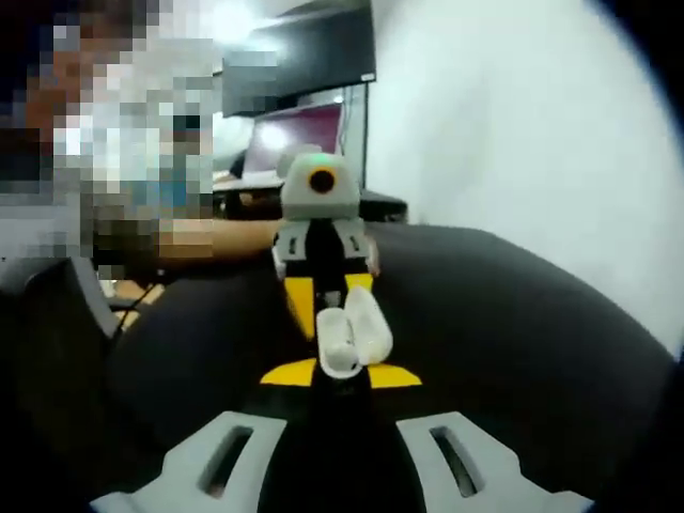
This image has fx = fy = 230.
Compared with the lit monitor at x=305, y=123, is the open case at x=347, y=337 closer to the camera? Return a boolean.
True
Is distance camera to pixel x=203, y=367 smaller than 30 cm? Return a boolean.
True
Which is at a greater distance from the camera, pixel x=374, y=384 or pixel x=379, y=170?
Pixel x=379, y=170 is the farther one.
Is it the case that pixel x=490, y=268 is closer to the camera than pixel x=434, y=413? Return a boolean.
False
